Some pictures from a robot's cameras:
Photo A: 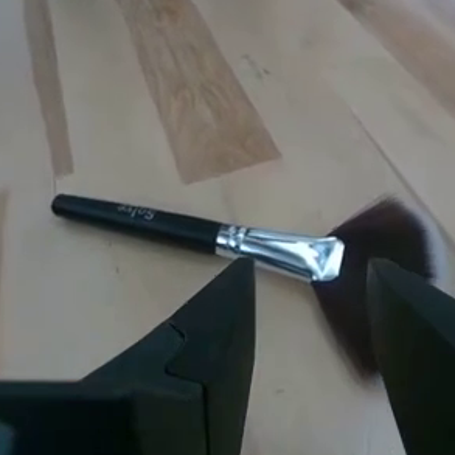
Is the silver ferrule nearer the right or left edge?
right
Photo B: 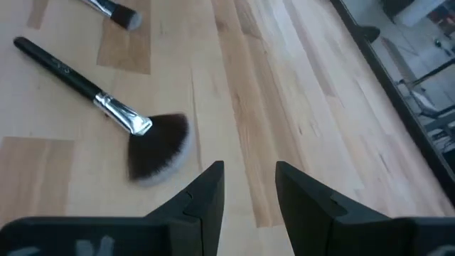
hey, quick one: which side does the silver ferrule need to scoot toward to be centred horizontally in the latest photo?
right
